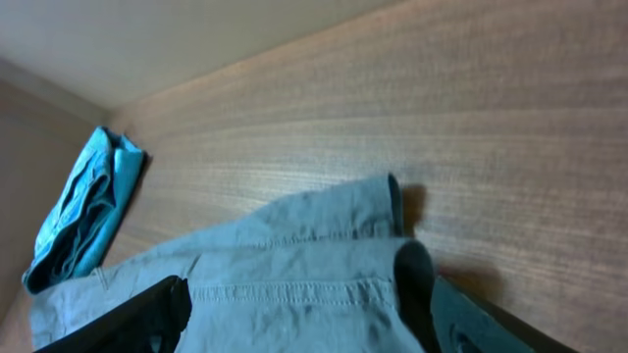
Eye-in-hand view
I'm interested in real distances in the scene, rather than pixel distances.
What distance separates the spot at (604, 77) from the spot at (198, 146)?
approximately 34.5 cm
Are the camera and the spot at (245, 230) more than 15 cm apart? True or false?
true
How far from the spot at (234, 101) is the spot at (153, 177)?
approximately 16.7 cm
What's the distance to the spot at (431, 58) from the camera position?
approximately 19.5 cm
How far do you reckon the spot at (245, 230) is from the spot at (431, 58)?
approximately 17.5 cm
